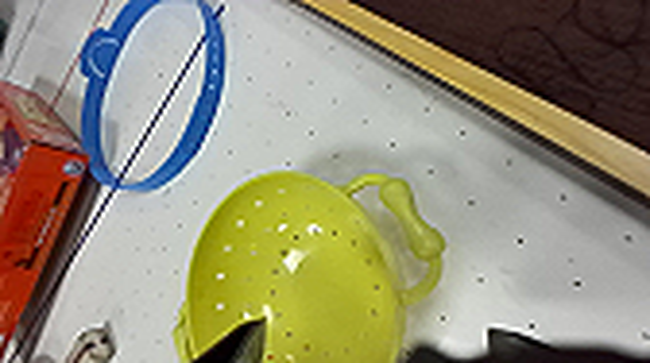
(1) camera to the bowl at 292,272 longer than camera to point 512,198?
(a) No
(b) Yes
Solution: b
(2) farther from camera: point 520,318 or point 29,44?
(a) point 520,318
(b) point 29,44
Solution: b
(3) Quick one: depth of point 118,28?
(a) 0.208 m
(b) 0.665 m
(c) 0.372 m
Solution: c
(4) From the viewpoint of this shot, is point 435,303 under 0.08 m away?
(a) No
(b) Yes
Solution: a
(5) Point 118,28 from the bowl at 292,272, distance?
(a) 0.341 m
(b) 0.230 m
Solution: a
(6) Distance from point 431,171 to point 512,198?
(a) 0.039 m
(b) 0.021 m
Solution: a
